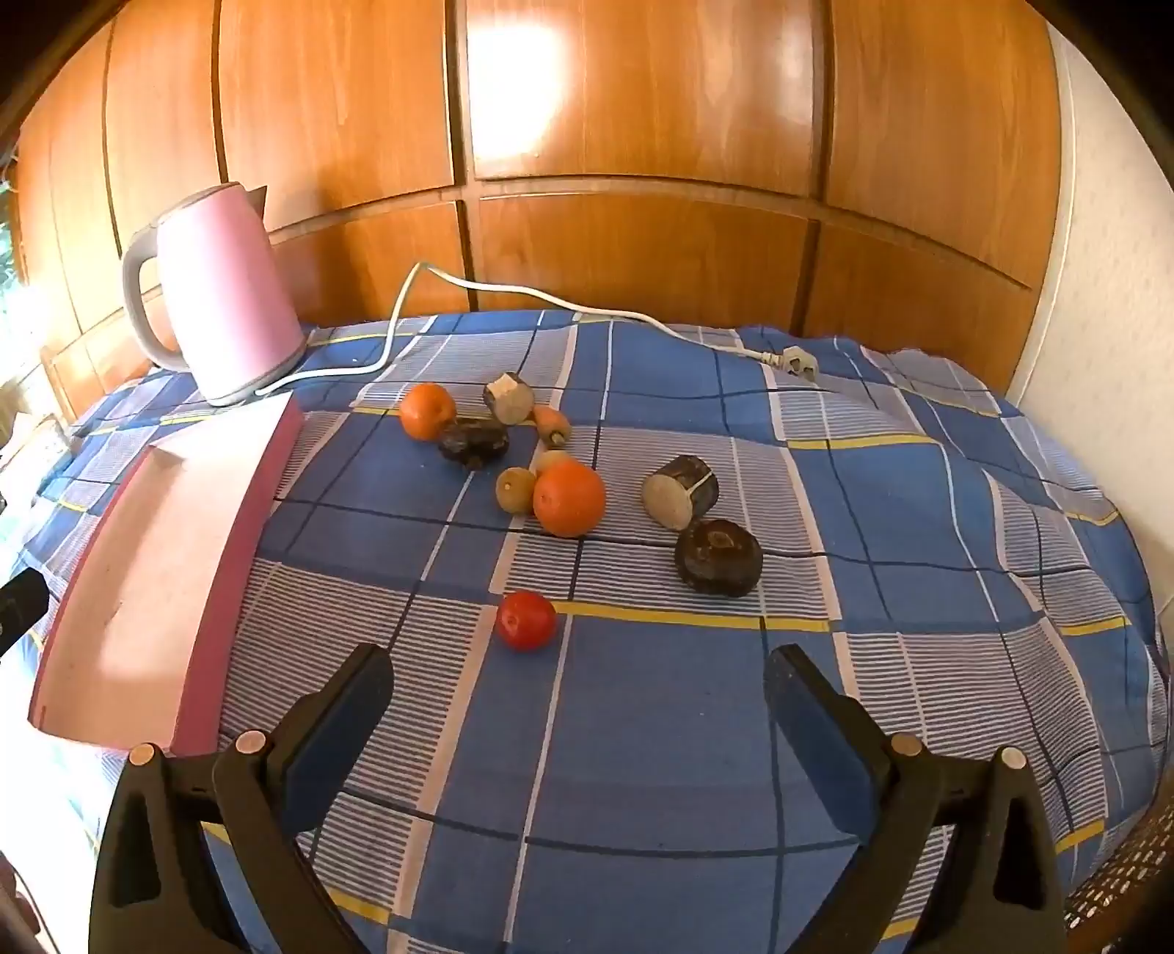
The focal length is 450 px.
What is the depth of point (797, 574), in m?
0.220
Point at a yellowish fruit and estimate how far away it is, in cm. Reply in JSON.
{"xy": [516, 490], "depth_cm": 24.3}
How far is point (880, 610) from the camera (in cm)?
19.9
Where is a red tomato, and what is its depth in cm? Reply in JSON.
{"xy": [525, 621], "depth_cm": 18.3}
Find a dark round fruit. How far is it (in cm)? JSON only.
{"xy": [717, 556], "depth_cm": 20.5}
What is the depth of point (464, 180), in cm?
39.5
